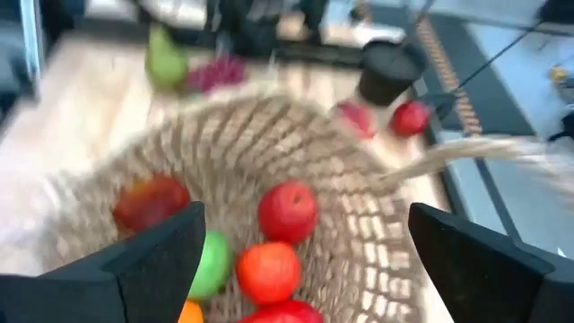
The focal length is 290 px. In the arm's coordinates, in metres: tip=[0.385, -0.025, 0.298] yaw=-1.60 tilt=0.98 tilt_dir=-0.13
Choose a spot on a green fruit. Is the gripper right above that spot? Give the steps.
Green fruit: at (213, 270)
Spot straight below the gripper: (254, 321)
Gap right in the image ≈ -0.051 m
Gap up in the image ≈ 0.035 m
Image right, in the arm's axes = (cos(yaw), sin(yaw)) = (cos(-1.60), sin(-1.60)) = (-0.029, -1.000)
Image up, in the arm's axes = (-sin(yaw), cos(yaw)) = (1.000, -0.029)
Move = gap right · image right + gap up · image up = -0.051 · (-0.029, -1.000) + 0.035 · (1.000, -0.029) = (0.036, 0.050) m
New position = tip + move = (0.385, -0.025) + (0.036, 0.050) = (0.421, 0.025) m
Distance to move = √(0.036² + 0.050²) = 0.062 m
Lined up (within 0.02 m)? 0.062 ≥ 0.02, so no
